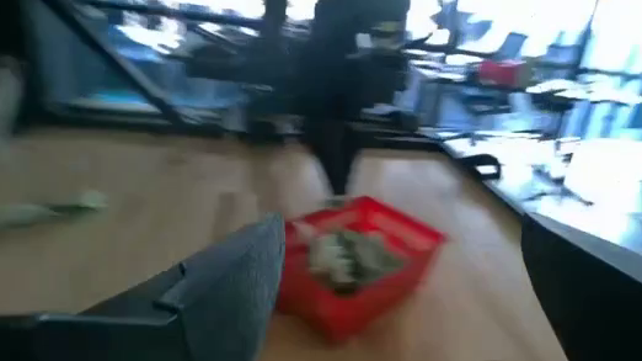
i need the depth for the basket at column 358, row 259
Give it in metres. Leave out the unit. Answer: 0.352
In the wrist camera image, what side-to-side and up-down translation aligns the tool tip with the basket at column 358, row 259? Give it in metres. Answer: 0.023 to the left; 0.150 down
